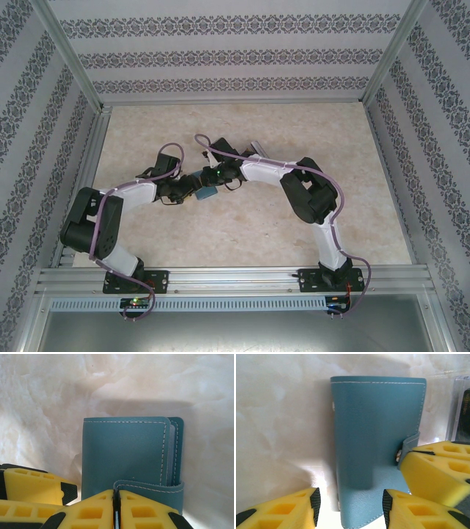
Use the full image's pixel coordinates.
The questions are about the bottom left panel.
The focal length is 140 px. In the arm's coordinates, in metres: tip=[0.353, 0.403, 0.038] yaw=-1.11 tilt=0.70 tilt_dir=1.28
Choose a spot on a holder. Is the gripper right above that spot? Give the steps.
Holder: pixel (124, 452)
Where the gripper would land: (135, 486)
Offset right in the image ≈ 0.002 m
Offset up in the image ≈ 0.029 m
Image right, in the arm's axes = (cos(yaw), sin(yaw)) = (cos(-1.11), sin(-1.11)) = (0.445, -0.896)
Image up, in the arm's axes = (-sin(yaw), cos(yaw)) = (0.896, 0.445)
Move = offset right × image right + offset up × image up = 0.002 × (0.445, -0.896) + 0.029 × (0.896, 0.445) = (0.027, 0.011) m
Target = tip + move = (0.353, 0.403) + (0.027, 0.011) = (0.380, 0.414) m
Length of the move = √(0.027² + 0.011²) = 0.029 m
Lined up (within 0.02 m)? 0.029 ≥ 0.02, so no
